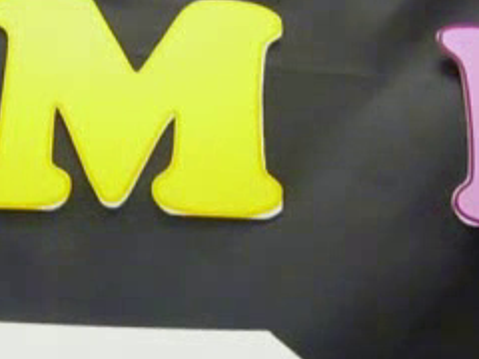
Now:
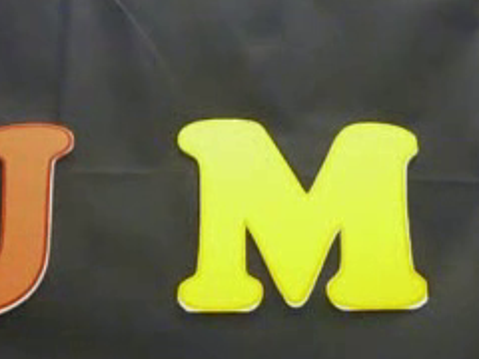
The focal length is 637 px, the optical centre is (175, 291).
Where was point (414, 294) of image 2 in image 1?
[264, 200]
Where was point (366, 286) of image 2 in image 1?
[202, 186]
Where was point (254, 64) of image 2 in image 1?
out of view
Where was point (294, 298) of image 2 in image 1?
[110, 196]
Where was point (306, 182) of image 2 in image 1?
[137, 60]
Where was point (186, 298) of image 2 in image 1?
out of view
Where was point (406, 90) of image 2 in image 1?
out of view
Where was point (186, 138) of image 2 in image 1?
out of view
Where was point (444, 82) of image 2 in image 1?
out of view
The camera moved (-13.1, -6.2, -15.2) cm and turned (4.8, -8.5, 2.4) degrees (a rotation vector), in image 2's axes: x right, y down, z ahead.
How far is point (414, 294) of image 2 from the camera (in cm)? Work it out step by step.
In image 1: (264, 200)
Lens distortion: too large to triangulate
Depth by eye ≈ 82.1 cm
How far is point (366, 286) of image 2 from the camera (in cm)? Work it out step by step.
In image 1: (202, 186)
Lens distortion: too large to triangulate
Depth by eye ≈ 82.4 cm
